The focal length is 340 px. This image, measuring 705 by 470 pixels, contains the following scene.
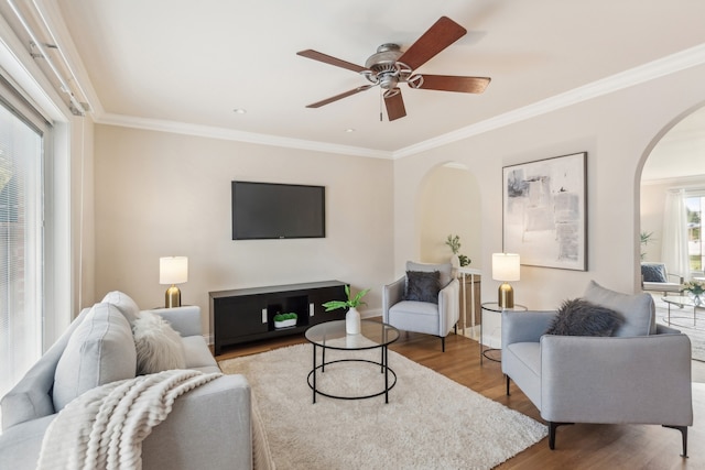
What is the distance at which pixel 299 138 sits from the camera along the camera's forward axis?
4.28 m

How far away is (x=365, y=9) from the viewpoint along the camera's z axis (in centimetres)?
181

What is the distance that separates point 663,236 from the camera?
7.26 metres

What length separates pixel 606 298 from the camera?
2.29 metres

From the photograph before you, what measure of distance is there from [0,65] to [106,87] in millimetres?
1279

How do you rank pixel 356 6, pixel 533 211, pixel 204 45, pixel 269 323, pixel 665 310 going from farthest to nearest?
pixel 665 310
pixel 269 323
pixel 533 211
pixel 204 45
pixel 356 6

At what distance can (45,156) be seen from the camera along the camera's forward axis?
7.45 ft

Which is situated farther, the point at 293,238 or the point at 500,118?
the point at 293,238

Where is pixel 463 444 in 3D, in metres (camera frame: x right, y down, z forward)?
(0.66, 1.26, 2.02)

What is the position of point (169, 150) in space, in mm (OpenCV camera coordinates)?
(-2011, -930, 3680)

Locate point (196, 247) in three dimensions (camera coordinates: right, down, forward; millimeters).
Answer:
(-1775, 138, 3822)

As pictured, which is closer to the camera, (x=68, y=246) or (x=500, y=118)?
(x=68, y=246)

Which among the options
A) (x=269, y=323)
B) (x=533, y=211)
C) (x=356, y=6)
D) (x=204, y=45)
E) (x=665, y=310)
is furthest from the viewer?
(x=665, y=310)

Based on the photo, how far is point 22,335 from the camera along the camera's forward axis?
1.94m

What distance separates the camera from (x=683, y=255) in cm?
699

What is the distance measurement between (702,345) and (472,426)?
3378 millimetres

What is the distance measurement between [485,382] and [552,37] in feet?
8.51

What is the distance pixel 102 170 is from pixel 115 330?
265 centimetres

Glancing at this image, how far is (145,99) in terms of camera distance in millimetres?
3002

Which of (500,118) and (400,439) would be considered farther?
(500,118)

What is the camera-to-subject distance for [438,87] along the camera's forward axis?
2.23 m

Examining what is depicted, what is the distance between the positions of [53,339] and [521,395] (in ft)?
11.2

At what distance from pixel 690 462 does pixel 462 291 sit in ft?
8.96
